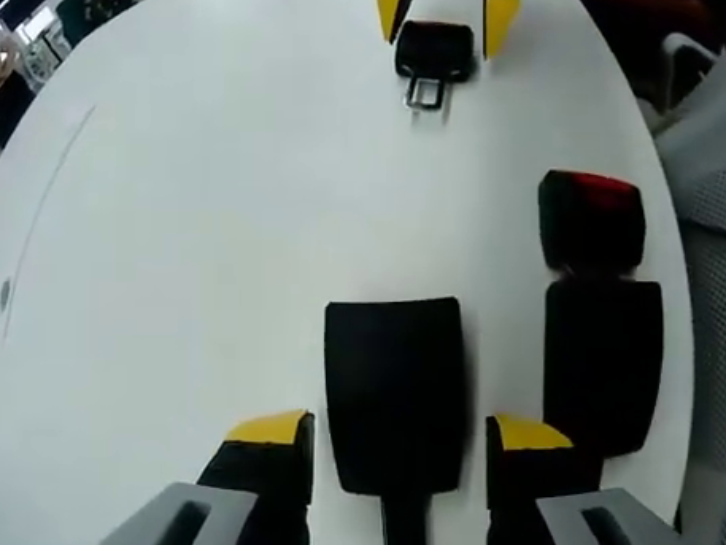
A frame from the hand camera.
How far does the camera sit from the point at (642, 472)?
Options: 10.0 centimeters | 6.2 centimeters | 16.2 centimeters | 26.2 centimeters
10.0 centimeters
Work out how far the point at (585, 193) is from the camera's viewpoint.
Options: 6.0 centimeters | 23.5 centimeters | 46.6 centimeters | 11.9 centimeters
11.9 centimeters
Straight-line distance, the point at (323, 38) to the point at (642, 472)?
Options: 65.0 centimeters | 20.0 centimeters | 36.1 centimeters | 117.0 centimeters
36.1 centimeters
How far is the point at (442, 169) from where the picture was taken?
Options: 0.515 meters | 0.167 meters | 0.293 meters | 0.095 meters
0.167 meters
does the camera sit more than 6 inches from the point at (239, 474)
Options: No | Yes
No
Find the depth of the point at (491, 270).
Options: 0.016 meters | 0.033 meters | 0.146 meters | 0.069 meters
0.146 meters
